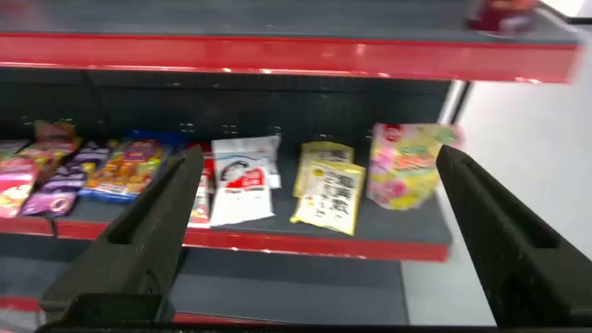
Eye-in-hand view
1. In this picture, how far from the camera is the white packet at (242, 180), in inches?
Roughly 28.0 in.
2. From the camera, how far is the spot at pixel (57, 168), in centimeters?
Roughly 79.9 cm.
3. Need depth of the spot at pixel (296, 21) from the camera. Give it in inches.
Roughly 15.1 in.
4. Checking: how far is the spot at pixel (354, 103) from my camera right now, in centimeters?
Roughly 78.0 cm.
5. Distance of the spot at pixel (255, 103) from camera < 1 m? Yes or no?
Yes.
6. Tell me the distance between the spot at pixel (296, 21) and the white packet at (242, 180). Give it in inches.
Roughly 16.2 in.
